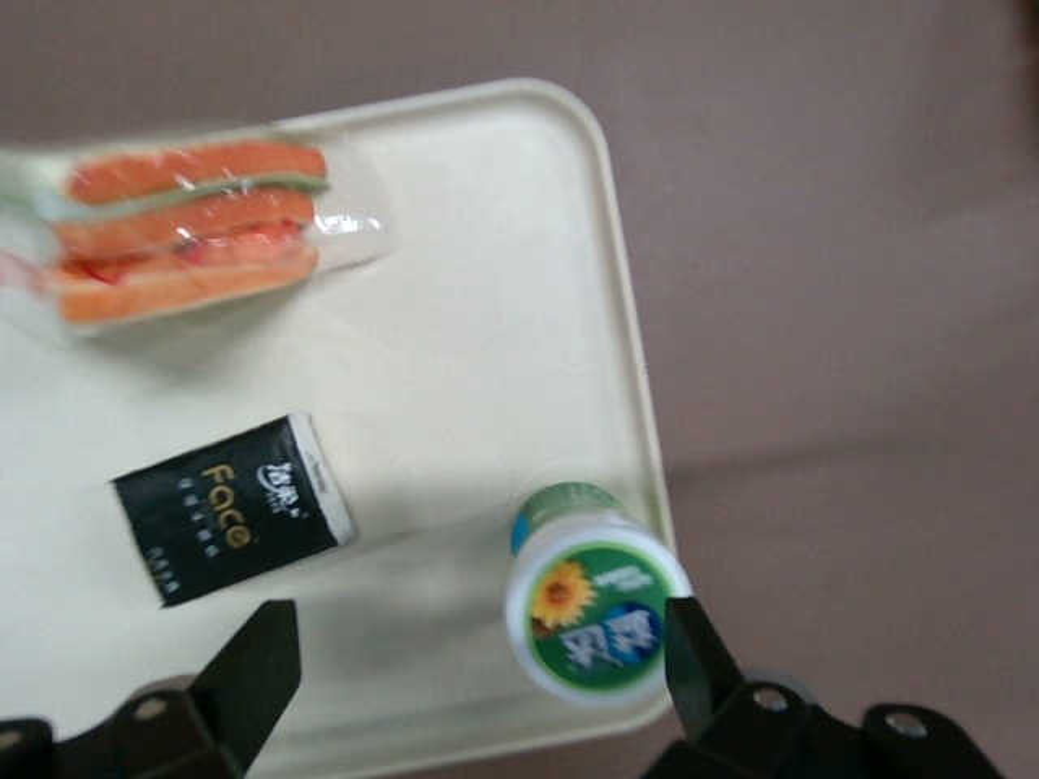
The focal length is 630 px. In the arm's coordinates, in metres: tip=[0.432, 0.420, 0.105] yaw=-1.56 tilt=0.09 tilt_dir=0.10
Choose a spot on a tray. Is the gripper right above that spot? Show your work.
Tray: pixel (466, 372)
Spot straight below the gripper: (507, 507)
Error right in the picture ≈ -0.015 m
Error up in the picture ≈ 0.057 m
Picture right, in the arm's axes = (cos(yaw), sin(yaw)) = (cos(-1.56), sin(-1.56)) = (0.011, -1.000)
Picture up, in the arm's axes = (-sin(yaw), cos(yaw)) = (1.000, 0.011)
Move = error right × picture right + error up × picture up = -0.015 × (0.011, -1.000) + 0.057 × (1.000, 0.011) = (0.057, 0.016) m
Target = tip + move = (0.432, 0.420) + (0.057, 0.016) = (0.489, 0.436) m
Length of the move = √(0.057² + 0.016²) = 0.059 m
Lined up (within 0.02 m)? 0.059 ≥ 0.02, so no
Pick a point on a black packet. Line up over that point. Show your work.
Black packet: pixel (232, 510)
Spot straight below the gripper: (507, 507)
Error right in the picture ≈ -0.101 m
Error up in the picture ≈ 0.008 m
Picture right, in the arm's axes = (cos(yaw), sin(yaw)) = (cos(-1.56), sin(-1.56)) = (0.011, -1.000)
Picture up, in the arm's axes = (-sin(yaw), cos(yaw)) = (1.000, 0.011)
Move = error right × picture right + error up × picture up = -0.101 × (0.011, -1.000) + 0.008 × (1.000, 0.011) = (0.007, 0.101) m
Target = tip + move = (0.432, 0.420) + (0.007, 0.101) = (0.439, 0.521) m
Length of the move = √(0.007² + 0.101²) = 0.101 m
Lined up already (within 0.02 m)? 0.101 ≥ 0.02, so no
